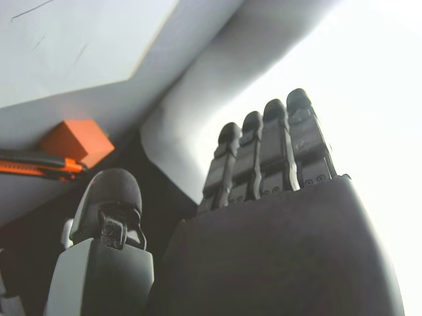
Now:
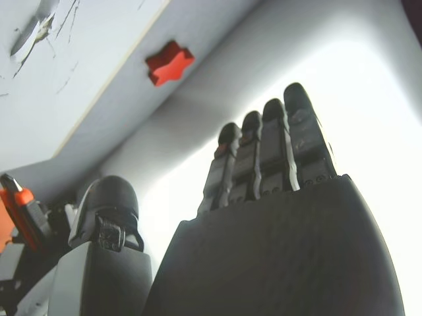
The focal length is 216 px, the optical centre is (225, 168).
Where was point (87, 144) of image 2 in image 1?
[156, 68]
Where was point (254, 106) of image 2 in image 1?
[334, 15]
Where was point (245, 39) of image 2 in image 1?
out of view
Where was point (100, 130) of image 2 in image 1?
[169, 51]
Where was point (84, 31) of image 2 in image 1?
out of view
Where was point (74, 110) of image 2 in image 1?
[154, 16]
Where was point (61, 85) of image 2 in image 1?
out of view
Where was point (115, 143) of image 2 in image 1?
[177, 72]
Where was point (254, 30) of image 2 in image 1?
out of view
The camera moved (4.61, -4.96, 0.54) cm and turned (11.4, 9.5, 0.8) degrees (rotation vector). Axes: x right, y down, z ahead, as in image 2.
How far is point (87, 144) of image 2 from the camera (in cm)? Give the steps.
Same point in image 1: (156, 68)
Lens distortion: small
Without the rotation = (156, 68) rotated by (-11.4, -9.5, -0.8) degrees = (119, 113)
Parallax in x = 119 − 87 = 32 px
Pixels from centre = 119 − 225 = -106 px
Depth = (focal length × move right − pixels from centre × move ahead) ÷ parallax = (216 × 4.61 − (-106) × 0.54) ÷ 32 = (995.76 − (-57.24)) ÷ 32 = 1053 ÷ 32 = 32.9 cm
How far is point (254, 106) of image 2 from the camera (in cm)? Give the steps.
Same point in image 1: (334, 15)
Lens distortion: small
Without the rotation = (334, 15) rotated by (-11.4, -9.5, -0.8) degrees = (282, 78)
Parallax in x = 282 − 254 = 28 px
Pixels from centre = 282 − 225 = 57 px
Depth = (focal length × move right − pixels from centre × move ahead) ÷ parallax = (216 × 4.61 − 57 × 0.54) ÷ 28 = (995.76 − 30.78) ÷ 28 = 964.98 ÷ 28 = 34.5 cm
